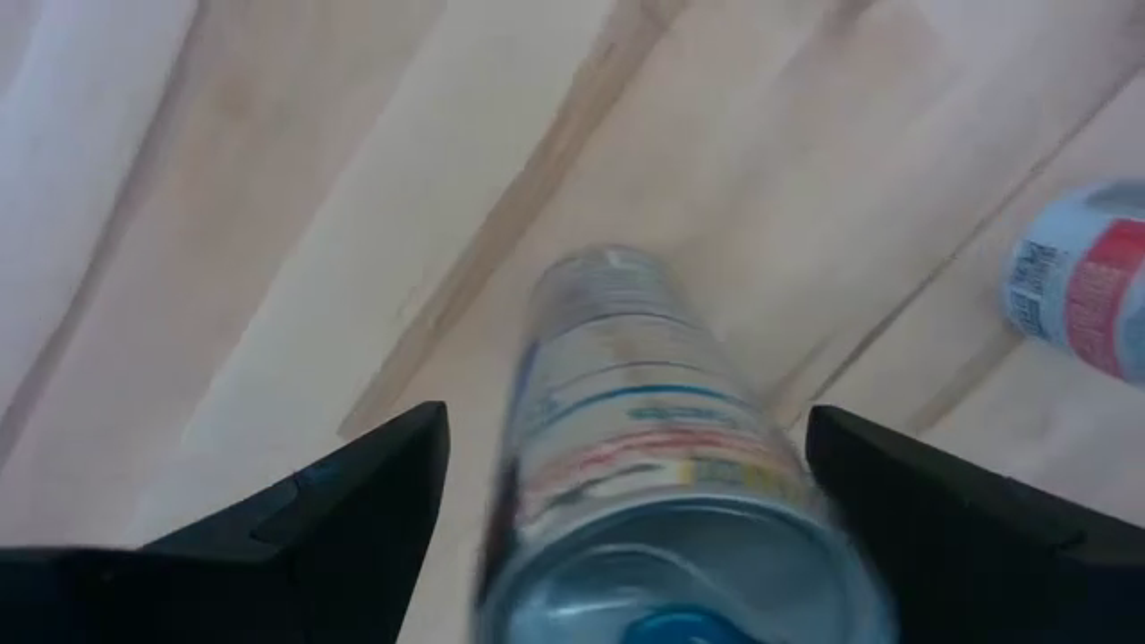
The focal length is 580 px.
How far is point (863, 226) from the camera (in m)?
0.183
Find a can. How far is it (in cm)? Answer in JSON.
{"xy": [1076, 269], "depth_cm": 16.4}
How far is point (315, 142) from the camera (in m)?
0.173
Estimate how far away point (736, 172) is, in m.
0.177
